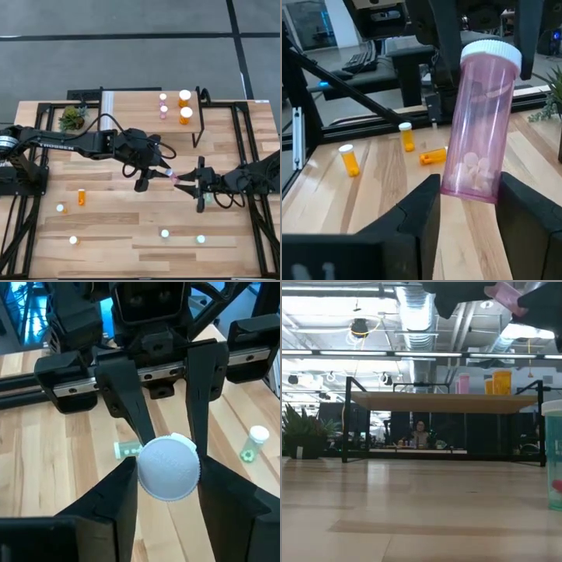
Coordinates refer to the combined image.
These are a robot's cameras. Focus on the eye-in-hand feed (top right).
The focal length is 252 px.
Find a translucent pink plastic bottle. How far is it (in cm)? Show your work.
Pixel: (478, 124)
Opposite edges: (468, 199), (494, 40)
Span in the image = sqrt((494 - 468)^2 + (199 - 40)^2) = 161 px
Real span ≈ 6.5 cm
Depth = focal length * real span / span in the image = 252 * 6.5 / 161 = 10.2 cm
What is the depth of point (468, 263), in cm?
30.3
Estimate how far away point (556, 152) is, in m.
0.495
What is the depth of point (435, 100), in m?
0.756
